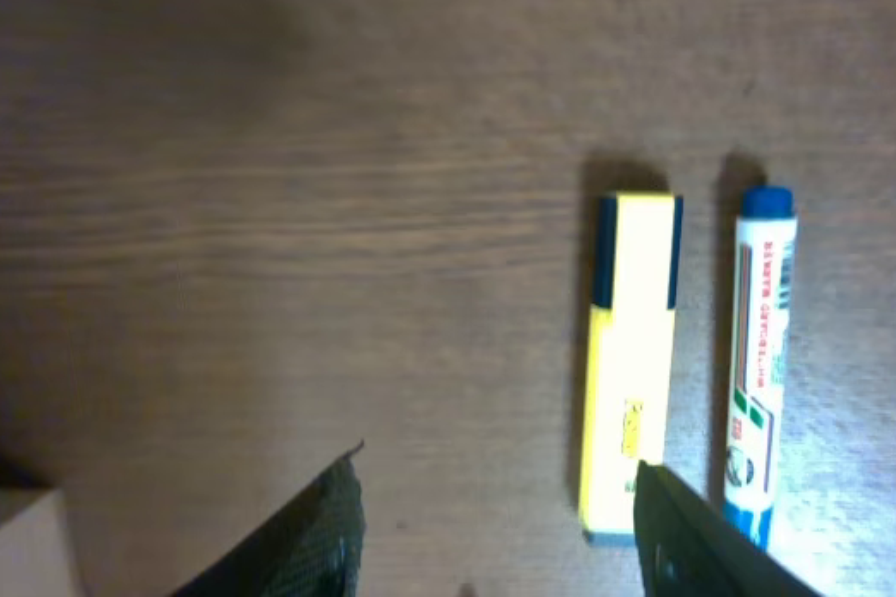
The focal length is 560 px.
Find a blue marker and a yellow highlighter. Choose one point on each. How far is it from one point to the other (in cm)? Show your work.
Blue marker: at (768, 217), depth ≈ 15.7 cm
Yellow highlighter: at (634, 290), depth ≈ 16.2 cm
Offset across the image ≈ 4.2 cm
Depth offset = 16.2 − 15.7 = 0.5 cm
Straight-line distance = √(offset across the image² + depth offset²) = √(4.2² + 0.5²) = 4.2 cm
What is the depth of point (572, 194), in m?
0.171
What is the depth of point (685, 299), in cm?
17.8
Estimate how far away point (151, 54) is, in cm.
16.6
